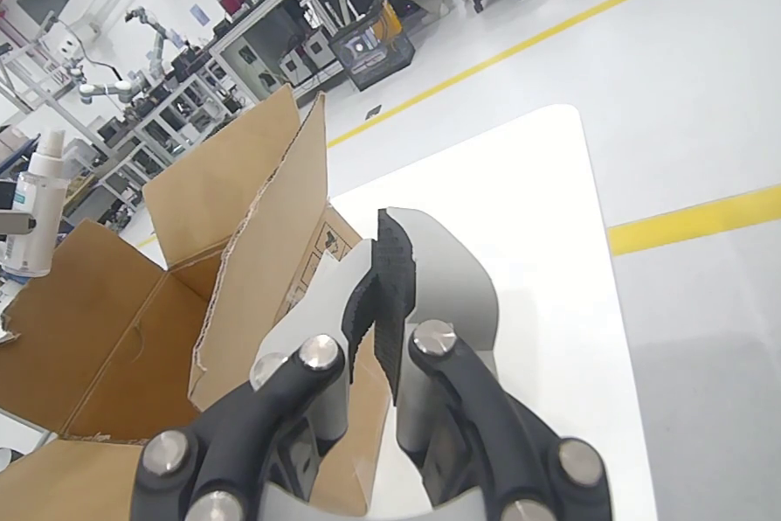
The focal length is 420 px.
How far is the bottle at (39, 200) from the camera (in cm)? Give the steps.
Real span ≈ 13.7 cm
Edges: (24, 275), (53, 131)
Apparent span = √((53 − 24)² + (275 − 131)²) = 147 px
Distance = focal length × real span / apparent span = 420 × 13.7 / 147 = 39.1 cm
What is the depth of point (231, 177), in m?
0.47
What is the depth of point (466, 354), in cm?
8.4
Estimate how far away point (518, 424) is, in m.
0.07
